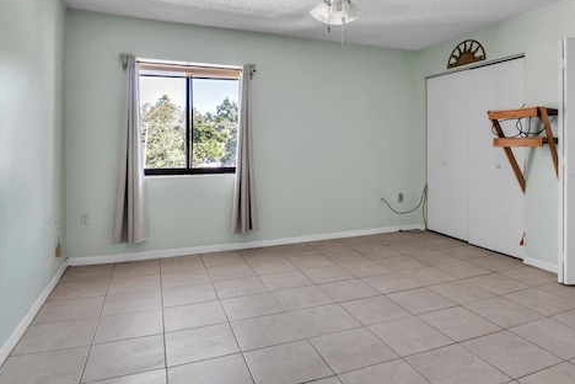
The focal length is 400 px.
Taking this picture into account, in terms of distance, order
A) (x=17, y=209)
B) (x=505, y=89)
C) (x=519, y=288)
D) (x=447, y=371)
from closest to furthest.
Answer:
(x=447, y=371) < (x=17, y=209) < (x=519, y=288) < (x=505, y=89)

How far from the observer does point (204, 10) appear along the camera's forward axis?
3.86 m

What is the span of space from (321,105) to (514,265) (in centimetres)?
279

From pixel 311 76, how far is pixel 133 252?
9.24ft

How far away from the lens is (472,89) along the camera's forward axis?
14.5 ft

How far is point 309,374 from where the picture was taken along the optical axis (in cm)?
198

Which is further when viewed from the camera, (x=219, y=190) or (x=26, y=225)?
(x=219, y=190)

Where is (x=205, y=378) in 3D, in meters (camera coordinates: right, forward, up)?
(-0.40, 1.99, -0.92)

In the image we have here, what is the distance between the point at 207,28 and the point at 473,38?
2952 mm

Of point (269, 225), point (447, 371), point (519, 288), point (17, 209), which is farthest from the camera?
point (269, 225)

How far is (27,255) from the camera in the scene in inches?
107

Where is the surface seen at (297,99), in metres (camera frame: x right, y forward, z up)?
(0.14, 4.77, 1.11)

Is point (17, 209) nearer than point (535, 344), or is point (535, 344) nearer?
point (535, 344)

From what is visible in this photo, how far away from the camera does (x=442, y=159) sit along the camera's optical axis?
4962 mm

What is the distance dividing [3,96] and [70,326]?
1.42m

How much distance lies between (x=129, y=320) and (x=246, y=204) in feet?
6.46

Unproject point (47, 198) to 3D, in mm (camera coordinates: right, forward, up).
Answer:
(-1860, 3282, -54)

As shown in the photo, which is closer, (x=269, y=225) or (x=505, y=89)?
(x=505, y=89)

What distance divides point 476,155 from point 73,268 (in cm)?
438

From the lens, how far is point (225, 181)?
14.9ft

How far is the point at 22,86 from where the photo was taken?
263 centimetres

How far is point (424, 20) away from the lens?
157 inches

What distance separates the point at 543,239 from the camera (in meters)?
3.53
